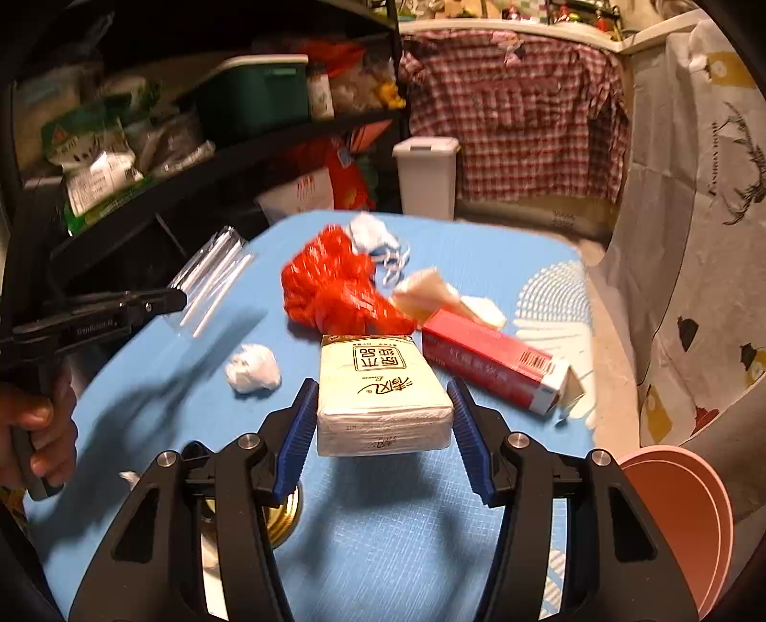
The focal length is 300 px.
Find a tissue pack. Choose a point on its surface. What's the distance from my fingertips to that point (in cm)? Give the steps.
Where the fingertips would meet: pixel (385, 395), depth: about 12.9 cm
Tissue pack: pixel (381, 393), depth: about 11.1 cm
Ahead = object depth - fingertip depth = 11.1 - 12.9 = -1.8 cm
Right of the fingertips: about -0.2 cm
Down from the fingertips: about -0.6 cm
Distance = sqrt(ahead^2 + right^2 + down^2) = sqrt((-1.8)^2 + (-0.2)^2 + (-0.6)^2) = 1.9 cm
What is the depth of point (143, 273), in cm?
41.0
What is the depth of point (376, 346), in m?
0.149
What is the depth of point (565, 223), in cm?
98.6
